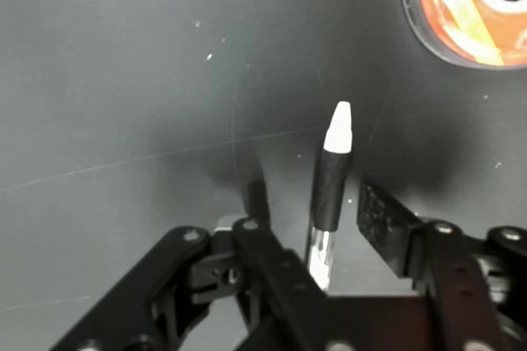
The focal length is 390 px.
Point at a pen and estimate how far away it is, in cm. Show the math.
Position in the image: (333, 164)
Edges: (312, 191), (343, 197)
Span in pixels = sqrt((343 - 312)**2 + (197 - 191)**2) = 32 px
Real span ~ 1.3 cm
Depth = focal length * real span / span in pixels = 390 * 1.3 / 32 = 15.8 cm
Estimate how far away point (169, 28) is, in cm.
15.3
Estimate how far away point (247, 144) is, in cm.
16.5
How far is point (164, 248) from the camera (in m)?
0.112
